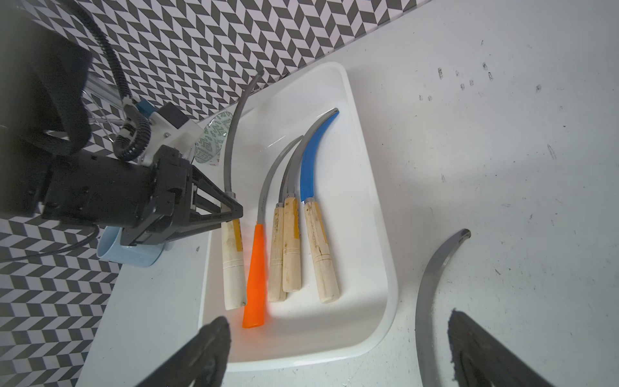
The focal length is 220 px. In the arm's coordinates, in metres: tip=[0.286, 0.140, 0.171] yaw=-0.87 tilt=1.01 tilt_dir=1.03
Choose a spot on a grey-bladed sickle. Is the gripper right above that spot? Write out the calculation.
Grey-bladed sickle: at (424, 333)
Going straight down, the gripper lands at: (378, 322)
Offset right in the image ≈ 0.024 m
Offset up in the image ≈ -0.009 m
Image right, in the arm's axes = (cos(yaw), sin(yaw)) = (cos(-0.87), sin(-0.87)) = (0.645, -0.764)
Image up, in the arm's axes = (-sin(yaw), cos(yaw)) = (0.764, 0.645)
Move = offset right * image right + offset up * image up = 0.024 * (0.645, -0.764) + (-0.009) * (0.764, 0.645) = (0.009, -0.024) m
Target = tip + move = (0.286, 0.140) + (0.009, -0.024) = (0.295, 0.116) m
Length of the move = sqrt(0.009^2 + (-0.024)^2) = 0.026 m
Lined up (within 0.02 m)? 0.026 >= 0.02, so no
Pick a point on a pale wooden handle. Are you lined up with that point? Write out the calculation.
Pale wooden handle: at (327, 286)
Going straight down, the gripper lands at: (378, 322)
Offset right in the image ≈ -0.070 m
Offset up in the image ≈ 0.033 m
Image right, in the arm's axes = (cos(yaw), sin(yaw)) = (cos(-0.87), sin(-0.87)) = (0.645, -0.764)
Image up, in the arm's axes = (-sin(yaw), cos(yaw)) = (0.764, 0.645)
Move = offset right * image right + offset up * image up = -0.070 * (0.645, -0.764) + 0.033 * (0.764, 0.645) = (-0.020, 0.075) m
Target = tip + move = (0.286, 0.140) + (-0.020, 0.075) = (0.266, 0.215) m
Length of the move = sqrt((-0.020)^2 + 0.075^2) = 0.078 m
Lined up (within 0.02 m)? 0.078 >= 0.02, so no
